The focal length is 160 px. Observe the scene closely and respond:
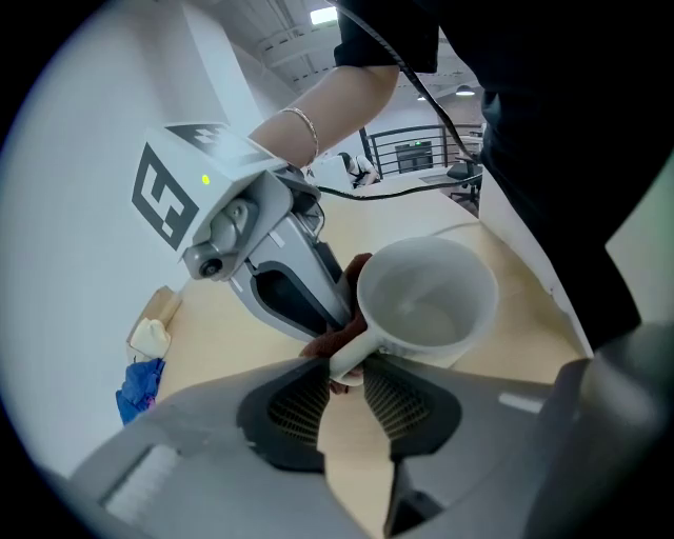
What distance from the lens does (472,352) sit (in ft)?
0.401

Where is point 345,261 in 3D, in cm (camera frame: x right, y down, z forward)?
(1.1, -1.8, 28.5)

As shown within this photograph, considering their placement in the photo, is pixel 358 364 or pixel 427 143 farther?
pixel 427 143

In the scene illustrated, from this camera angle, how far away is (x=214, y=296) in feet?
1.173

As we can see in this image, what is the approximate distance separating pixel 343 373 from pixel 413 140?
399.5 cm

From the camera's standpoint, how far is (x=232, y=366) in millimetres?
198

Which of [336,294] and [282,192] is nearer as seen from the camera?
[282,192]

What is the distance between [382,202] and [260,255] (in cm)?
38.6

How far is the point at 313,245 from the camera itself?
115 mm

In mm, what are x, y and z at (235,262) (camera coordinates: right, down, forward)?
(-90, -8, 123)

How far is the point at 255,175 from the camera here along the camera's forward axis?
0.290ft

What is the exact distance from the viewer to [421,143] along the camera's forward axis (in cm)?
255.8

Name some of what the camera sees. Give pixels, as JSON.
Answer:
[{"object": "cloth", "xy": [355, 272]}]

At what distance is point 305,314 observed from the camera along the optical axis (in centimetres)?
13.6

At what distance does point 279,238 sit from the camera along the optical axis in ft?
0.368

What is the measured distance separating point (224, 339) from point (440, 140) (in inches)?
170.93

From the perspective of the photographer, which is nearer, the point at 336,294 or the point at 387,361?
the point at 387,361
